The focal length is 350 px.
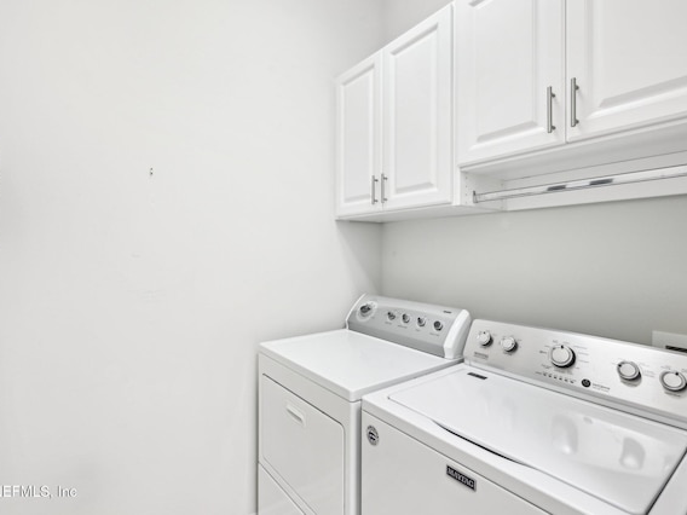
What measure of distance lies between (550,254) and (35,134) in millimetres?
1974

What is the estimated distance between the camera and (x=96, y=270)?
1.31 m

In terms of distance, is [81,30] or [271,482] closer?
[81,30]

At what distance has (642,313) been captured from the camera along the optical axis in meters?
1.20

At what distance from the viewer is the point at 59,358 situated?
125cm

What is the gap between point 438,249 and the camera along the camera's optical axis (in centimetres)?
185

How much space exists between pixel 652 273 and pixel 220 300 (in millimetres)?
1627

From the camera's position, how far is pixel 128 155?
137 centimetres

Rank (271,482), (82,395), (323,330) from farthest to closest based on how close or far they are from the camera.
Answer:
(323,330) → (271,482) → (82,395)

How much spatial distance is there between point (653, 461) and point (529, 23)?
1213mm

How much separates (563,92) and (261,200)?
124cm

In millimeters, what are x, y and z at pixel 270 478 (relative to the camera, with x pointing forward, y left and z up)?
(1528, 323, -969)

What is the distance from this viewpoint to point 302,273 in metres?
1.85

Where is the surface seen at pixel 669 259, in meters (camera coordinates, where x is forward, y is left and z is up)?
(1.15, -1.03, -0.01)

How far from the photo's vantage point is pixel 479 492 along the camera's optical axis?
2.49 ft

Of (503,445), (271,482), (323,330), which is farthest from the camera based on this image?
(323,330)

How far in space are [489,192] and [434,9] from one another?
109 cm

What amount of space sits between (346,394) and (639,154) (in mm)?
1176

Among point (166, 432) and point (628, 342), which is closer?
point (628, 342)

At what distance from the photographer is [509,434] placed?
0.87 metres

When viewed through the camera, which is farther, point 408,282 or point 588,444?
point 408,282

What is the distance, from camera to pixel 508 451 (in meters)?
0.78

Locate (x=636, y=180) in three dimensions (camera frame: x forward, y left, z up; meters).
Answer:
(1.00, -0.80, 0.21)
